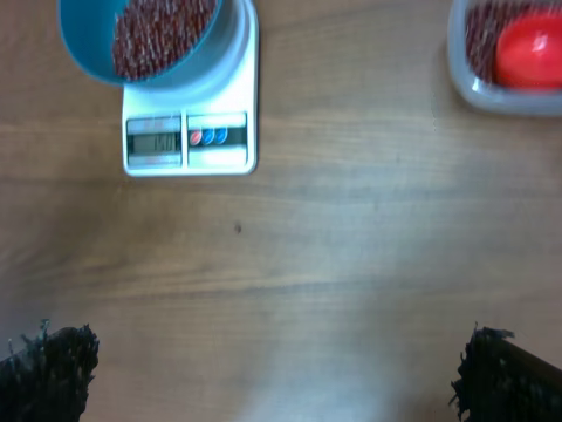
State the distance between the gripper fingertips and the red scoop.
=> 0.347 m
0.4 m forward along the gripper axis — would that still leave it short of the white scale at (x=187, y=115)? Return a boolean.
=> false
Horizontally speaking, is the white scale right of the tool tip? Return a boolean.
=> false
